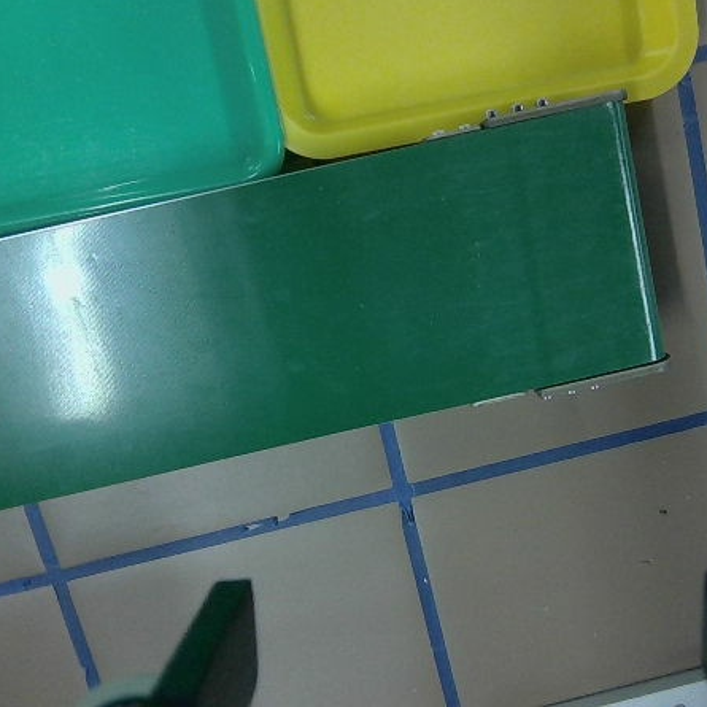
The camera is 48.1 centimetres above the work surface.
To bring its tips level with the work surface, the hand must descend 33.5 centimetres.
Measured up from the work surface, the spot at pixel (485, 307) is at 7.0 centimetres.
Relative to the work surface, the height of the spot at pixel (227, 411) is 7.1 centimetres.
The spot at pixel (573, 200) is 6.8 centimetres above the work surface.
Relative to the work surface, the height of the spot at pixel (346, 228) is 6.8 centimetres.
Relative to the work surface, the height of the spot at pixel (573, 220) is 6.8 centimetres.
